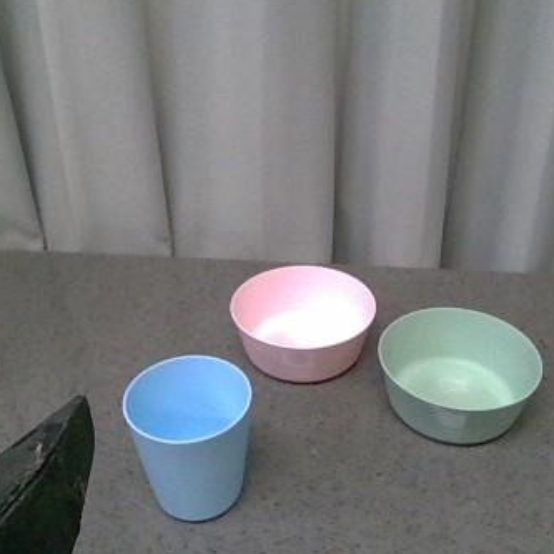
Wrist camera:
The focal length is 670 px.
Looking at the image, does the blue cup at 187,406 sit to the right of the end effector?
no

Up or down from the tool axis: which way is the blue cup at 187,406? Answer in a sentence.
To aim directly at the blue cup at 187,406, the end effector must shift, in its own frame, down.

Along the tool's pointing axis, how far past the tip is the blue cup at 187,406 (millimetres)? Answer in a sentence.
The blue cup at 187,406 lies ahead of the gripper tips, along the gripper axis, by 253 millimetres.

